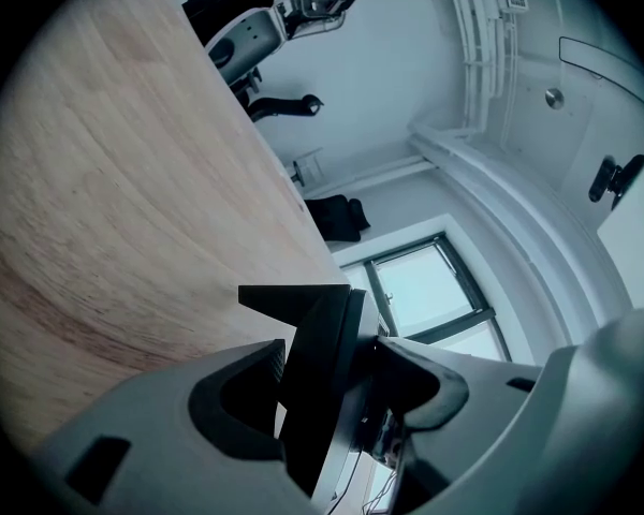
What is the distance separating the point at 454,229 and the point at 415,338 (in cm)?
109.2

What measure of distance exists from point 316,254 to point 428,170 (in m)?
2.17

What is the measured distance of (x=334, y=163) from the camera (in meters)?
1.91

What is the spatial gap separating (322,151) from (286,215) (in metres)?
1.90

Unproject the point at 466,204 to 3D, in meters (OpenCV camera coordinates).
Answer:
(1.465, -0.549, 1.286)

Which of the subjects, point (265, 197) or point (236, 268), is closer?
point (236, 268)

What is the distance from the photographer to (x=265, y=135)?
1.53m

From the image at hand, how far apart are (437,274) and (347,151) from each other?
1745 mm

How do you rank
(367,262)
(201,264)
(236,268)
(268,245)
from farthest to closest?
(367,262) → (268,245) → (236,268) → (201,264)

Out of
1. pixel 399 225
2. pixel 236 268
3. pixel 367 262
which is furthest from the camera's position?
pixel 367 262

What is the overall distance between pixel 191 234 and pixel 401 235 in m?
1.69

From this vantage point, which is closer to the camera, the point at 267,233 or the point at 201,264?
the point at 201,264

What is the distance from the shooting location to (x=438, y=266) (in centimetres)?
142.0

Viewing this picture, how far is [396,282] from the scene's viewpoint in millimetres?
1531

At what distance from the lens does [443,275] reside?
1.36m

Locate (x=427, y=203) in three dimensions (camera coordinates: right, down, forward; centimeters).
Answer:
(111.0, -57.7, 149.0)

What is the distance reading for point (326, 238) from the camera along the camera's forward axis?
56.16 inches

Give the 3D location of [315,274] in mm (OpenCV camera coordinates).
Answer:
(-16, 37, 362)

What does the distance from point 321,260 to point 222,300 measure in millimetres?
351

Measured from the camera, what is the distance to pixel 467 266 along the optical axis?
48.92 inches

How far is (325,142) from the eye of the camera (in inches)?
66.82

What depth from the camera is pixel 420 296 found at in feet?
4.47
